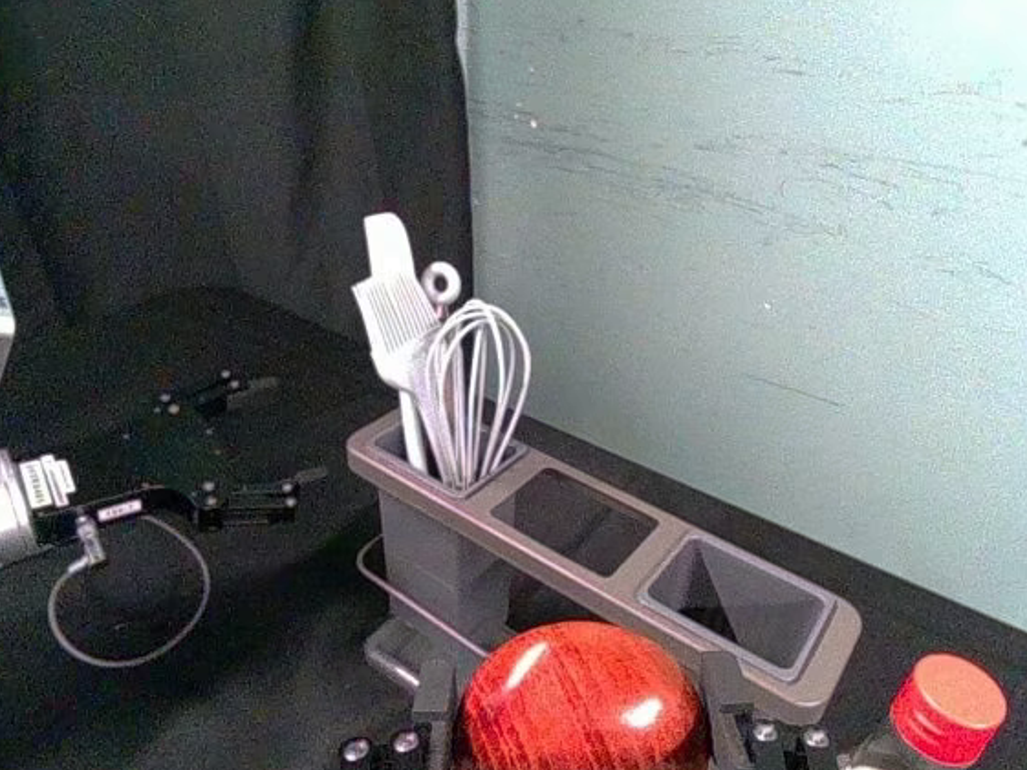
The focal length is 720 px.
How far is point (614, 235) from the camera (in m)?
0.86
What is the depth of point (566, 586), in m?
0.29
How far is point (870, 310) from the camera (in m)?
0.73
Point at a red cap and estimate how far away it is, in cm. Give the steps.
Position in the image: (947, 710)
Edge pixels: (920, 753), (977, 665)
Span in the image = sqrt((977 - 920)^2 + (753 - 665)^2) = 105 px
Real span ≈ 3.6 cm
Distance = focal length * real span / span in the image = 720 * 3.6 / 105 = 24.7 cm
